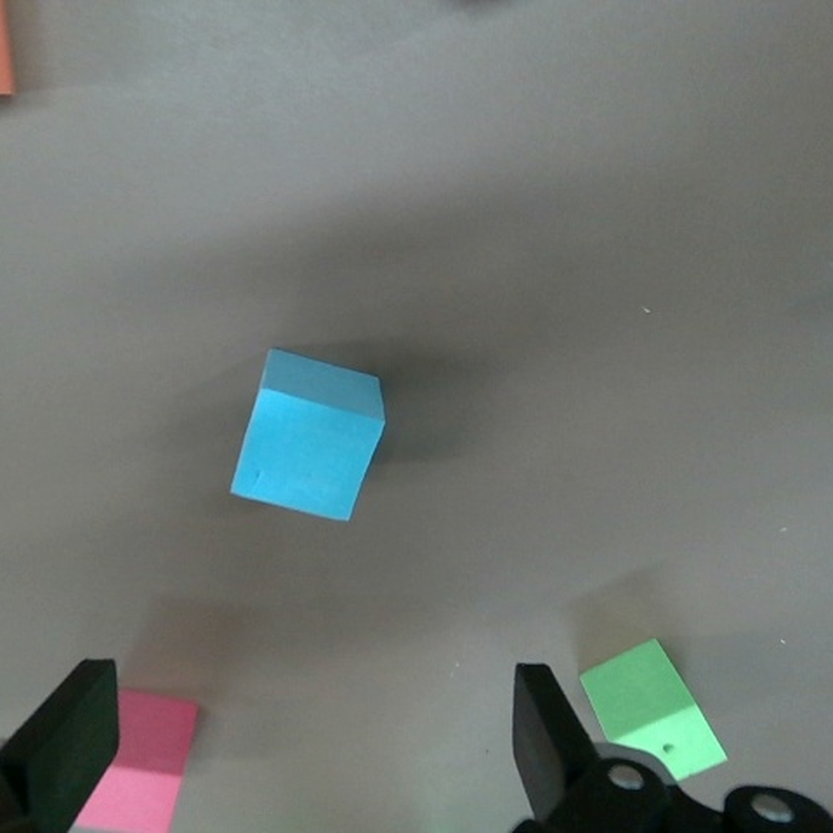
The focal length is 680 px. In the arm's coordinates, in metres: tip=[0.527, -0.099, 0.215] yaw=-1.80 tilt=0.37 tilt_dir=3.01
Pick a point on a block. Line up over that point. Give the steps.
Block: pixel (308, 436)
Where the gripper would land: (324, 393)
Offset right in the image ~ -0.008 m
Offset up in the image ~ -0.017 m
Image right, in the arm's axes = (cos(yaw), sin(yaw)) = (cos(-1.80), sin(-1.80)) = (-0.227, -0.974)
Image up, in the arm's axes = (-sin(yaw), cos(yaw)) = (0.974, -0.227)
Move = offset right * image right + offset up * image up = -0.008 * (-0.227, -0.974) + (-0.017) * (0.974, -0.227) = (-0.015, 0.012) m
Goal = tip + move = (0.527, -0.099) + (-0.015, 0.012) = (0.512, -0.087) m
Length of the move = sqrt((-0.015)**2 + 0.012**2) = 0.019 m
Lined up before moving (within 0.02 m)? 0.019 < 0.02, so yes
